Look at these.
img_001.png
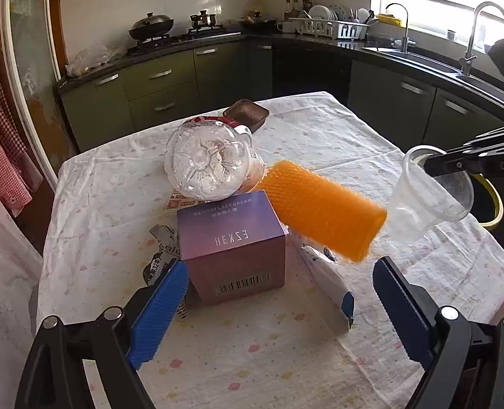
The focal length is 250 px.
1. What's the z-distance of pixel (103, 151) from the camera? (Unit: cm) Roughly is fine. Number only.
41
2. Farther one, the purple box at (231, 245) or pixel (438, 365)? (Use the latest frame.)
purple box at (231, 245)
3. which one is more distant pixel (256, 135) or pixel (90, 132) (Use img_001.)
pixel (90, 132)
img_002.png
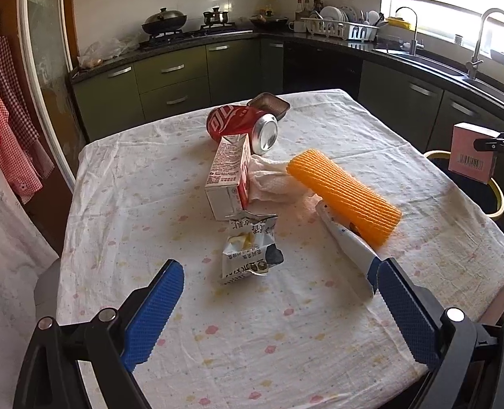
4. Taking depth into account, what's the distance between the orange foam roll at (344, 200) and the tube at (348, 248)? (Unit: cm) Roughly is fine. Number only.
5
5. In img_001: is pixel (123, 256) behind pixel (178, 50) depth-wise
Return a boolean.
False
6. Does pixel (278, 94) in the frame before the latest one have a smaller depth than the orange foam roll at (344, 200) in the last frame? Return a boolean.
False
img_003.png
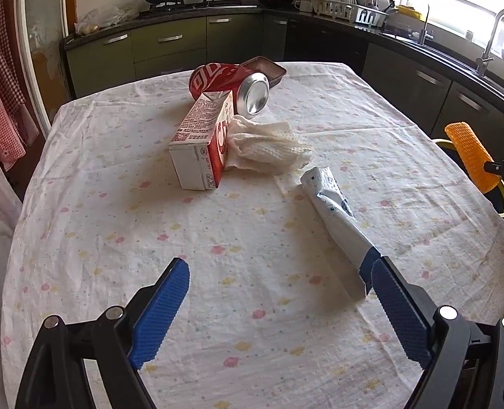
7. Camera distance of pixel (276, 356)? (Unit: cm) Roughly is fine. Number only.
14
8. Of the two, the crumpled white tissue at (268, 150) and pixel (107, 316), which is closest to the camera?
pixel (107, 316)
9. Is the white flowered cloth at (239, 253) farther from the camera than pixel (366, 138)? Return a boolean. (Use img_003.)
False
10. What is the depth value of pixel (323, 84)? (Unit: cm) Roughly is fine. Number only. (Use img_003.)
42
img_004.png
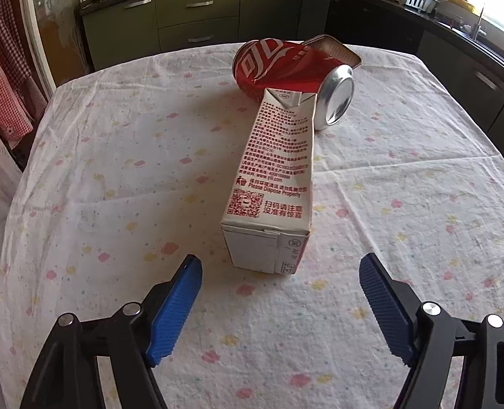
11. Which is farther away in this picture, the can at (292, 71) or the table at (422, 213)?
can
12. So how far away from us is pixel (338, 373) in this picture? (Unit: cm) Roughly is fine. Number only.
11
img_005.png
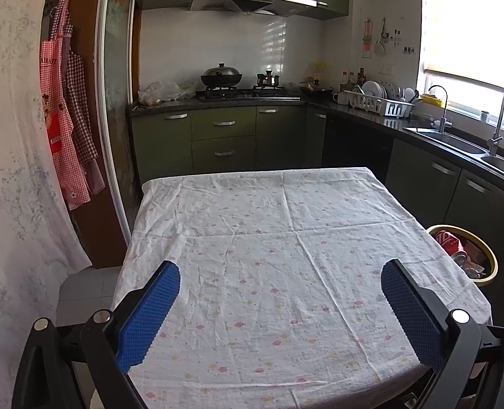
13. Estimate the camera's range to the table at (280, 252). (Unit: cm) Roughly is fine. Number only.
41
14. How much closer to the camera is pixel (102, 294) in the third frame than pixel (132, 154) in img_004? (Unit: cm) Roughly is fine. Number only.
4
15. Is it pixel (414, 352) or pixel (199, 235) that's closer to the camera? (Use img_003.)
pixel (414, 352)
